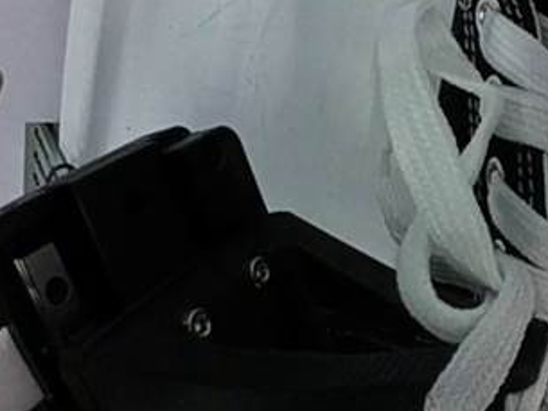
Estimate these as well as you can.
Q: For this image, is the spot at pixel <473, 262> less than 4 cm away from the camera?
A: no
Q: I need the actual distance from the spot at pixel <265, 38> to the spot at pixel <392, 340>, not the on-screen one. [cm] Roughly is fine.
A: approximately 17 cm
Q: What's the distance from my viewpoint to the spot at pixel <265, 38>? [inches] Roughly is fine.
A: approximately 11 in
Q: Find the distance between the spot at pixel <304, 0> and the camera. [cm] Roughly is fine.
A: approximately 24 cm
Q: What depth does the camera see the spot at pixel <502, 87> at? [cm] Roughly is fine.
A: approximately 11 cm
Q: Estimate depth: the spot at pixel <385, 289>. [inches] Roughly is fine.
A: approximately 5 in
